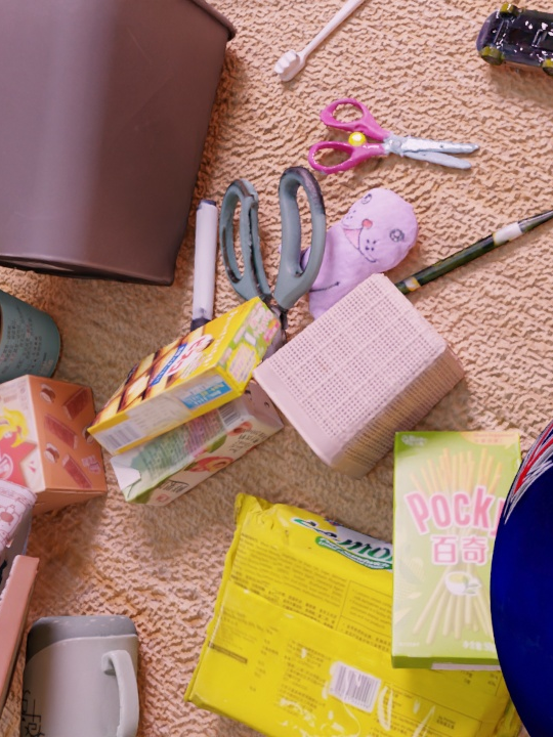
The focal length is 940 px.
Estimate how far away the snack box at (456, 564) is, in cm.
59.8
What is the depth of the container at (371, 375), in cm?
64.7
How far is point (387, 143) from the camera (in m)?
0.703
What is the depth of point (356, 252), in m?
0.674
